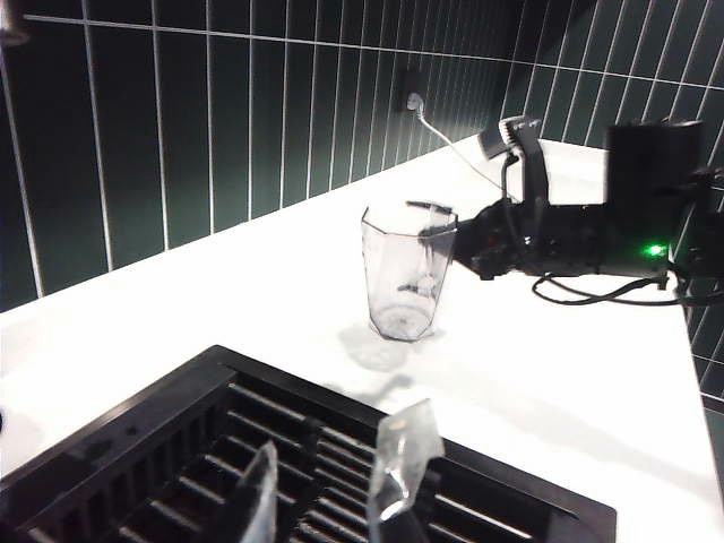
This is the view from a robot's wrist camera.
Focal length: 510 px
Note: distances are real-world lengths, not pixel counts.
point 503,59 to point 131,458 dist: 182.7cm
spatial distance the white countertop at 226,294 to point 575,415: 42.5cm
point 425,508 to point 41,286 dist: 40.0cm
farther object (point 113,265 | the white countertop at 226,294): The white countertop at 226,294
camera range to point 503,59: 184.3cm
which nearer point 347,487 or point 131,458: Point 131,458
closer: point 575,415 or point 425,508: Point 425,508
